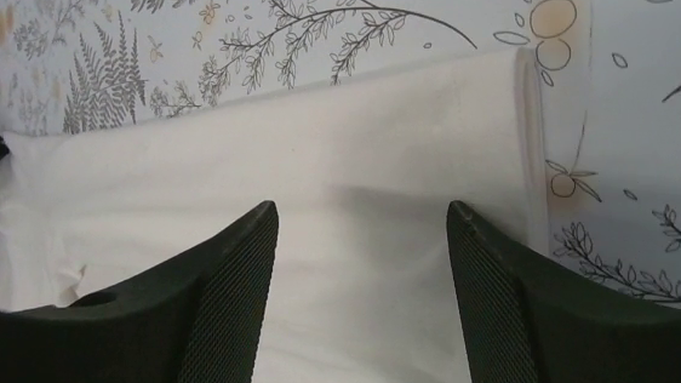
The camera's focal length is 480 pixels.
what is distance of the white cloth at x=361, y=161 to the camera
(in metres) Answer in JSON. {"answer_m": 0.177}
